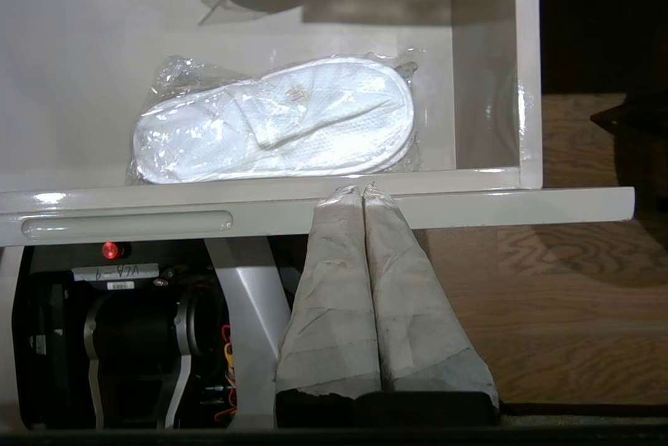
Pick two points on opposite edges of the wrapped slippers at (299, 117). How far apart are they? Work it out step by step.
Physical size ≈ 26.0 cm
Endpoints: (136, 126), (414, 112)
Size in the image = sqrt((414 - 136)^2 + (126 - 112)^2) = 278 px
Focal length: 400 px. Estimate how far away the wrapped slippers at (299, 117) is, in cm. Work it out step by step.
Distance from the camera = focal length * physical size / size in the image = 400 * 26.0 / 278 = 37.4 cm
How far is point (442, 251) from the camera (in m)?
0.793
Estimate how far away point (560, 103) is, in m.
0.775
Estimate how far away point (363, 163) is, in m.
0.371
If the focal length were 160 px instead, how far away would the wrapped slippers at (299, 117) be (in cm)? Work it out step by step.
Distance from the camera = focal length * physical size / size in the image = 160 * 26.0 / 278 = 15.0 cm
